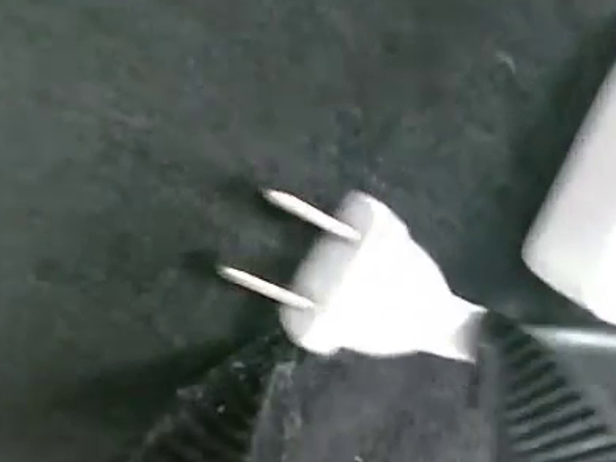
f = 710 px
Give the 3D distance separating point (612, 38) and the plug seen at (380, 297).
0.056 m
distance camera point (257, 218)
0.107 m
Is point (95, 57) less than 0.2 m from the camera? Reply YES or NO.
YES
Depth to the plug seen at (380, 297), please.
0.111 m
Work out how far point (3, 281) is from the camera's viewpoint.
0.100 m
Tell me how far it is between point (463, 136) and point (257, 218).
0.035 m
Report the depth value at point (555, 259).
0.117 m
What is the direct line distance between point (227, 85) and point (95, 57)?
0.017 m
